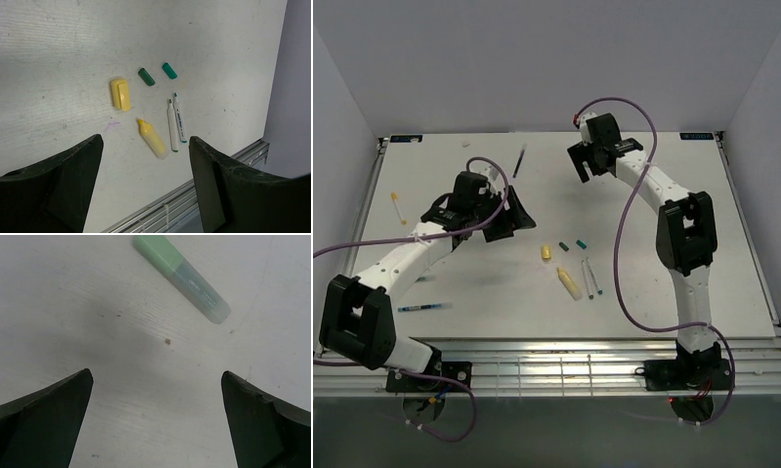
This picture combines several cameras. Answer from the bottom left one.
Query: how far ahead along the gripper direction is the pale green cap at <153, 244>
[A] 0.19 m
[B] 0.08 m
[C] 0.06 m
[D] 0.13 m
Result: [D]
